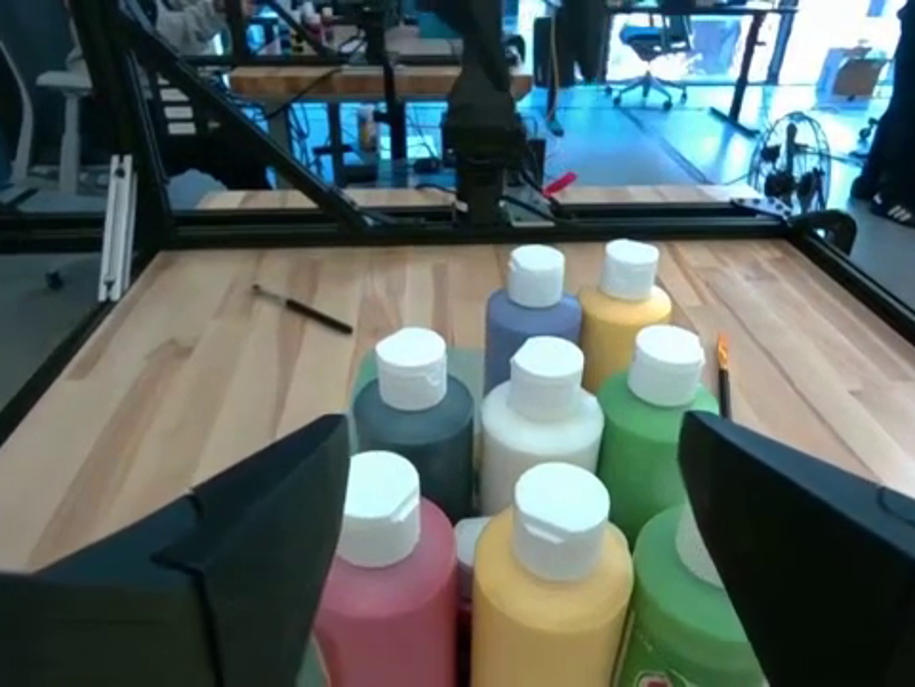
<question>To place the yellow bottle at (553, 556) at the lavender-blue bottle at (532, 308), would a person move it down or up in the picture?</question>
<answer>Up.</answer>
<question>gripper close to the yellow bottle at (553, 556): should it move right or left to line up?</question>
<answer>Right.</answer>
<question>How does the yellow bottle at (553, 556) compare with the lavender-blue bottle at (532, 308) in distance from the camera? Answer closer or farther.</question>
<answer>Closer.</answer>
